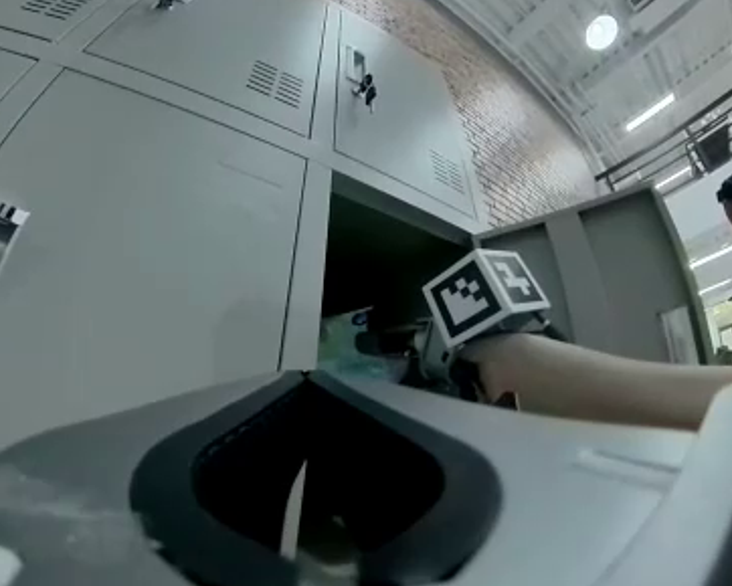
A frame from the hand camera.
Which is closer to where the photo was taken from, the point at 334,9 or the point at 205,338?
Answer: The point at 205,338.
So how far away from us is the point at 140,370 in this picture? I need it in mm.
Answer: 162 millimetres.
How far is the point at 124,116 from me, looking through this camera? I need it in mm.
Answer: 173 millimetres.
